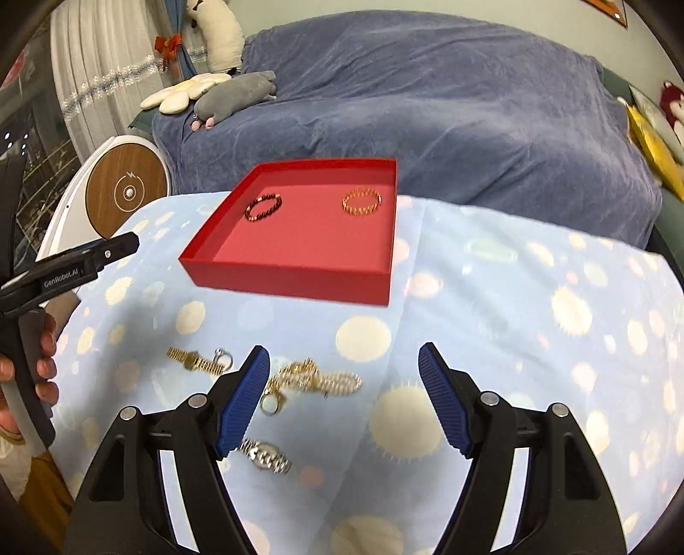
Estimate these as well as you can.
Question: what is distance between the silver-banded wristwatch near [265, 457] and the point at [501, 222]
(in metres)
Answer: roughly 0.39 m

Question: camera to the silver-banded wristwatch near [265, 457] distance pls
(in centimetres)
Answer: roughly 16 cm

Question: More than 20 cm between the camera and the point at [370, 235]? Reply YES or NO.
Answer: YES

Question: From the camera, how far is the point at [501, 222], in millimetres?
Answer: roughly 316 mm

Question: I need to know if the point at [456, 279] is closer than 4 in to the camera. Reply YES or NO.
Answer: NO

